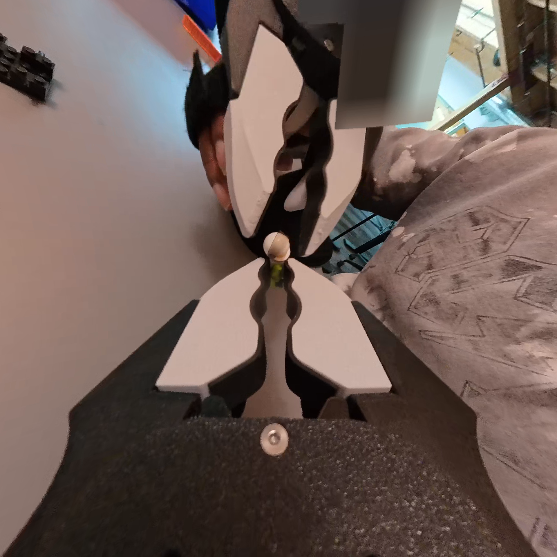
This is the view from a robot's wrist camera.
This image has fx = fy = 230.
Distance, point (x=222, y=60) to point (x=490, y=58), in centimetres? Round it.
664 centimetres

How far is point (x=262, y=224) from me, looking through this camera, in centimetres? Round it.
26 centimetres

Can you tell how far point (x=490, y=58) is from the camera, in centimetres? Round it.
410 centimetres

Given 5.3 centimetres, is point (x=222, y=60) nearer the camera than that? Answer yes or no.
No

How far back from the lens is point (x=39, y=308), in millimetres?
117 millimetres

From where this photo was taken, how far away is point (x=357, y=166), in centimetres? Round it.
13 centimetres

